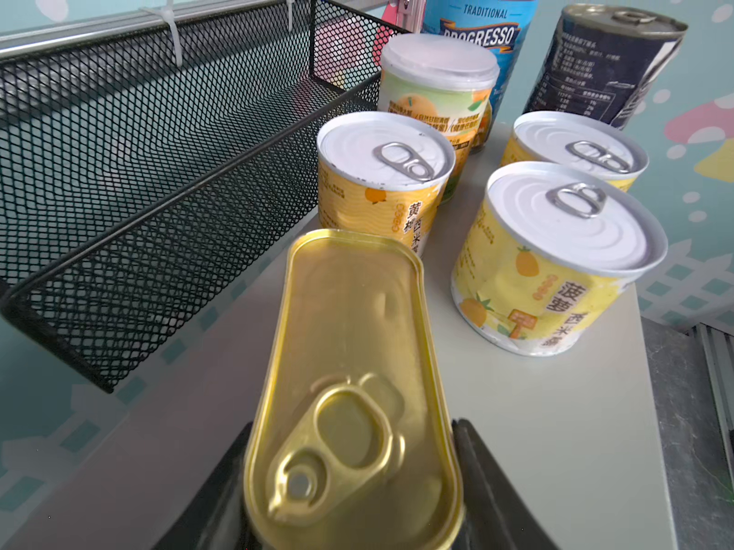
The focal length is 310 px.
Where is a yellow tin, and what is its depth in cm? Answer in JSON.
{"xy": [352, 472], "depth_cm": 7.2}
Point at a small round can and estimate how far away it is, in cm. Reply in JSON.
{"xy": [563, 243], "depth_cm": 12.4}
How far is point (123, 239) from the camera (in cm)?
12.1
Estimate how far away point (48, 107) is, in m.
0.203
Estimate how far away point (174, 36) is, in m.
0.241
